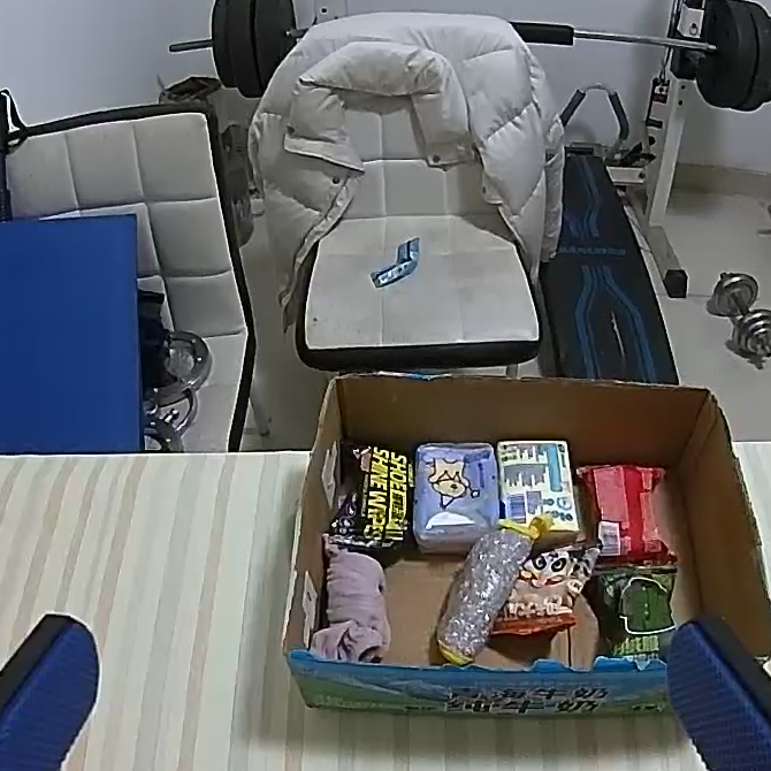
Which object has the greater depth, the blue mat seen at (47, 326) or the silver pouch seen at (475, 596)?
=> blue mat
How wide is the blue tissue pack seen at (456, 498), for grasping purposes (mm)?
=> 73
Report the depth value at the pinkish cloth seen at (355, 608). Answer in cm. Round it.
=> 52
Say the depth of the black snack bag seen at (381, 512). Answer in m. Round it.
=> 0.58
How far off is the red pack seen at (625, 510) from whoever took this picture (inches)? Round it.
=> 23
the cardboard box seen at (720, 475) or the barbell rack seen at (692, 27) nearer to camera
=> cardboard box
